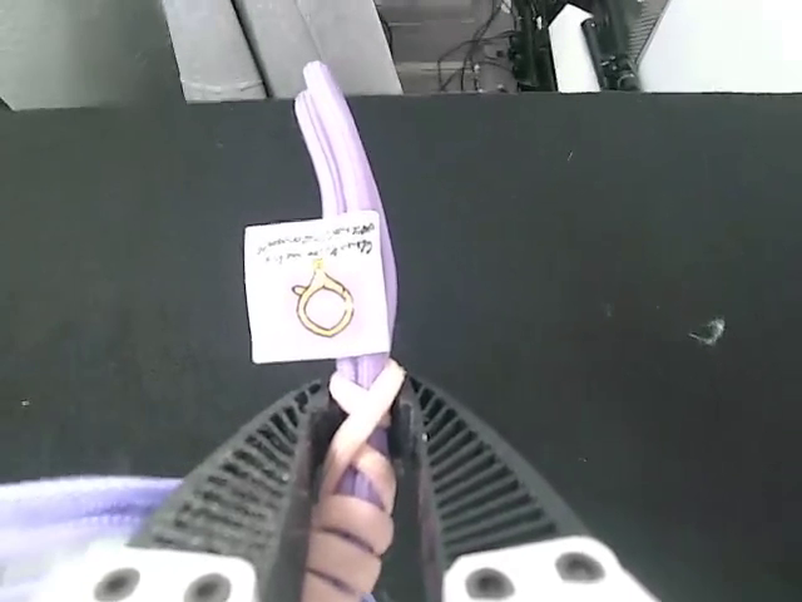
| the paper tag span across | 32 millimetres |
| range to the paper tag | 128 millimetres |
